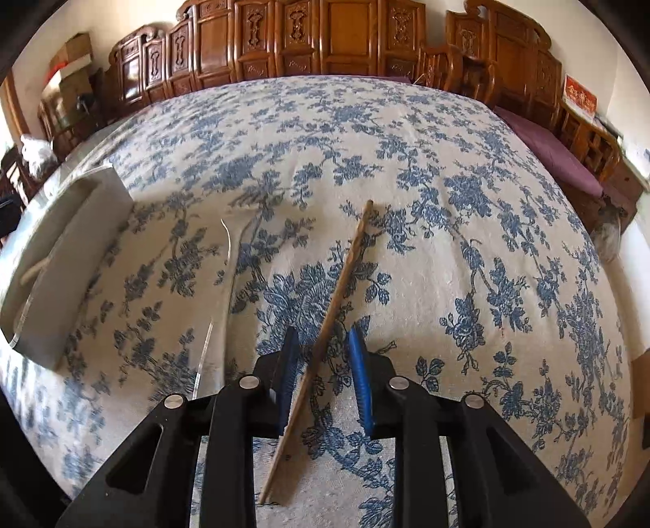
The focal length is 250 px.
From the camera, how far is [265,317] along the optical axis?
0.140m

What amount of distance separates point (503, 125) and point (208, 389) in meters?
0.600

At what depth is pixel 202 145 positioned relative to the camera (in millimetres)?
272

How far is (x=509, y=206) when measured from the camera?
0.193 meters

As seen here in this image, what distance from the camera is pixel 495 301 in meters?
0.139

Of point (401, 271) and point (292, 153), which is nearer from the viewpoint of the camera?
point (401, 271)

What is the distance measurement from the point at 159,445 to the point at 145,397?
0.095m

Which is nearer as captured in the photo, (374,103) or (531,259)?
(531,259)

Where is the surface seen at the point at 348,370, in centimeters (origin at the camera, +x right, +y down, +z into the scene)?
(1.3, 4.9, 12.2)

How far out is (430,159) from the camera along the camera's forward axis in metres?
0.232

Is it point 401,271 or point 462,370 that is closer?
point 462,370

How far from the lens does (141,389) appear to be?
11.2cm

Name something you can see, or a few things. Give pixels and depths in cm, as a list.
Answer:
- wooden chopstick [325, 337]: 13.2 cm

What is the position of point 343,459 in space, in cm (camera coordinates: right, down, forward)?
(1.0, 8.9, 9.6)

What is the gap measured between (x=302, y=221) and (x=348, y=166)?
0.276ft

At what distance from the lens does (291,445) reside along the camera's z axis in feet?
0.329

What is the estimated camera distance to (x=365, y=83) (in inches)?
16.80

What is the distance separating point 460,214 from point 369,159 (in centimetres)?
10.3
